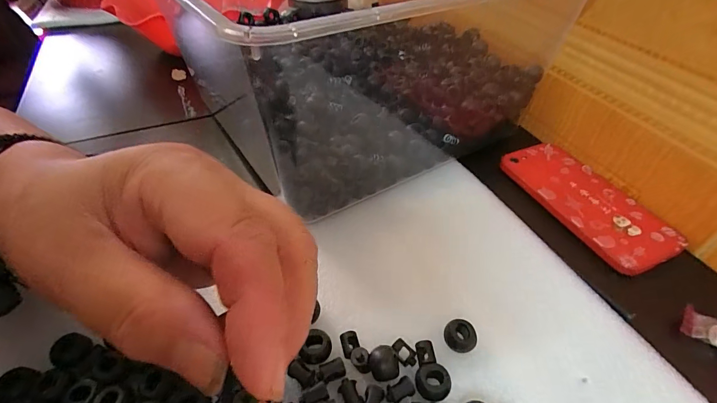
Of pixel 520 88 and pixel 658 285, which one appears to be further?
pixel 520 88

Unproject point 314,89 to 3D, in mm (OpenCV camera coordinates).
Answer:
(-38, -98, 310)

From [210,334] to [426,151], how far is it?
0.811 ft

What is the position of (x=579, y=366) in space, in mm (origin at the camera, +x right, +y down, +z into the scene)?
(124, 93, 200)

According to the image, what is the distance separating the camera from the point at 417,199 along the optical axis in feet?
0.95

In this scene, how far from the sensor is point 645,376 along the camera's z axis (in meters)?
0.20

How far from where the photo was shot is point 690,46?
0.24m

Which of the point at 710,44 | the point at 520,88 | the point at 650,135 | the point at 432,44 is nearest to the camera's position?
the point at 710,44

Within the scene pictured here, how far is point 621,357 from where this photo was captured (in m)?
0.20

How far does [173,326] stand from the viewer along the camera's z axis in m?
0.10

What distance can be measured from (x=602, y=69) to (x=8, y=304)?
16.79 inches

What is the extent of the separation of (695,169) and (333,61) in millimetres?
308

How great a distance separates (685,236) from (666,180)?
0.145ft

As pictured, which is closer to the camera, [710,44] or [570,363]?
[570,363]

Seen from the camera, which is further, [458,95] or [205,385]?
[458,95]

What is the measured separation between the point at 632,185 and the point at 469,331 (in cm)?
21.5

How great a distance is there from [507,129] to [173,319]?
0.33m

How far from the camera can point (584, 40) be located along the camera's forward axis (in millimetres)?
308

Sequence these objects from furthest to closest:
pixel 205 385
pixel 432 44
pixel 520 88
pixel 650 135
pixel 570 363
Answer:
pixel 432 44
pixel 520 88
pixel 650 135
pixel 570 363
pixel 205 385

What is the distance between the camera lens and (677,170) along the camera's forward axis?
0.878ft

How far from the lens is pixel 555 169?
12.76 inches

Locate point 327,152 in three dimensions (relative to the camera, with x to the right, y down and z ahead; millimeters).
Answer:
(-23, -35, 260)

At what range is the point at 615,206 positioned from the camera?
0.959 feet
